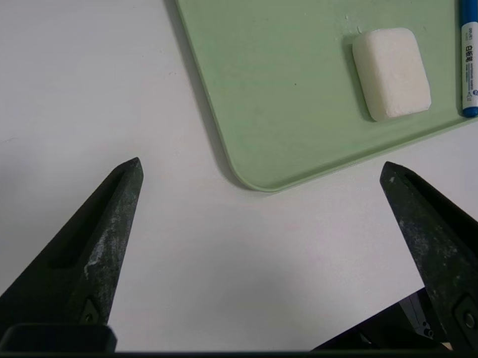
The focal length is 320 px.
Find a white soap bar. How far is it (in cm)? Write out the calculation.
Pixel: (388, 58)
Edge pixels: (379, 29), (403, 114)
Size in pixels = √((403 − 379)² + (114 − 29)²) = 88 px
Real size ≈ 8.3 cm
Distance = focal length × real size ÷ size in pixels = 320 × 8.3 ÷ 88 = 30.2 cm
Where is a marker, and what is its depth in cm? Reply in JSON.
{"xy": [472, 105], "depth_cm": 34.3}
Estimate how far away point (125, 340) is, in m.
0.232
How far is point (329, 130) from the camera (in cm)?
30.0
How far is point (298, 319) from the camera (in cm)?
27.4
